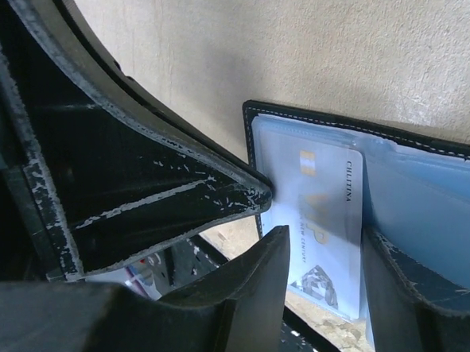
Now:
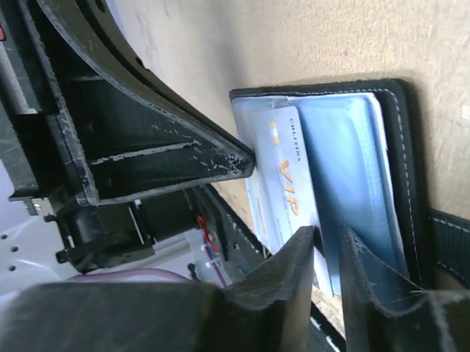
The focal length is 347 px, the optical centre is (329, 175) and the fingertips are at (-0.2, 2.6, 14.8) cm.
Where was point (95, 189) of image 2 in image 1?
[78, 261]
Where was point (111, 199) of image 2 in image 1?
[102, 268]
